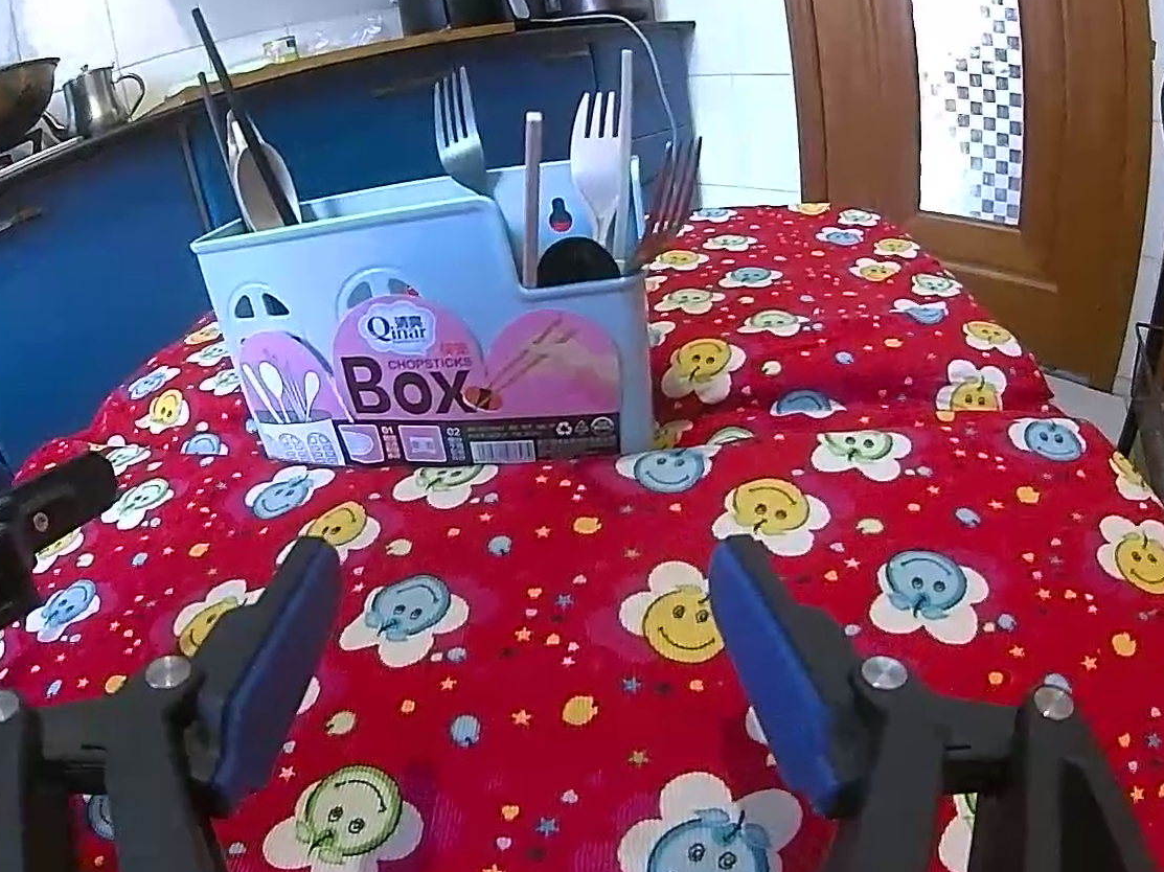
Please work out how wide the box at x=383, y=329 is.

12.8 centimeters

What's the distance from my viewpoint to the cloth at x=517, y=769?

13.7 centimeters

camera to the white plastic fork at x=598, y=127 distance pls

25.6 centimeters

